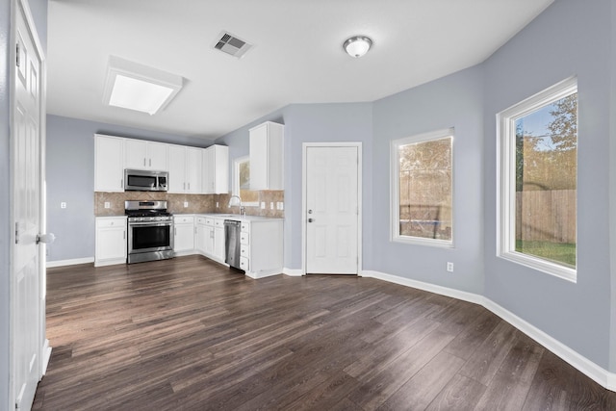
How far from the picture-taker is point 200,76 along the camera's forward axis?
11.1 feet

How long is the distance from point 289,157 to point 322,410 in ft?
11.2

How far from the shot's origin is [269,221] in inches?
171

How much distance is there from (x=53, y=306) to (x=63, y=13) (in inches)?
114

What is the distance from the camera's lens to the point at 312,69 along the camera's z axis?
10.6ft

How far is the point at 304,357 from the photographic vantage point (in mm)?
2035

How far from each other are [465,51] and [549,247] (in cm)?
206

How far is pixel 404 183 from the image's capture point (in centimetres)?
386

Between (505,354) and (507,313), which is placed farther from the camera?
(507,313)

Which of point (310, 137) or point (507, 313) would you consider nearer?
point (507, 313)

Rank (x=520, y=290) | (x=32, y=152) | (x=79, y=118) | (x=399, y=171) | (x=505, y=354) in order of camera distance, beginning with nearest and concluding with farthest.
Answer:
1. (x=32, y=152)
2. (x=505, y=354)
3. (x=520, y=290)
4. (x=399, y=171)
5. (x=79, y=118)

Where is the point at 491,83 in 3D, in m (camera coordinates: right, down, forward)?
(1.95, -1.30, 2.92)

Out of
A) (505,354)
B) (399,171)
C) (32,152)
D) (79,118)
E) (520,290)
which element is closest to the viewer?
(32,152)

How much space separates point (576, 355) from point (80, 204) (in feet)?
22.9

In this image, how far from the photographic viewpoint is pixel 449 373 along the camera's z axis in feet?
6.08

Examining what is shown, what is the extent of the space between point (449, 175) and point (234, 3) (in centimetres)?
292

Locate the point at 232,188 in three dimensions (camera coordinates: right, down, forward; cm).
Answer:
(-165, -38, 598)

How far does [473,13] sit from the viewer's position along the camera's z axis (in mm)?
2291

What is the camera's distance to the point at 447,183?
345 centimetres

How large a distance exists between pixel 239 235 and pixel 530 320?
369cm

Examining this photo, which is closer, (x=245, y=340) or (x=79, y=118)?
(x=245, y=340)

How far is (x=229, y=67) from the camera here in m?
3.18

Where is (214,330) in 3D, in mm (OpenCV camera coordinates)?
(-838, 1117, 2451)
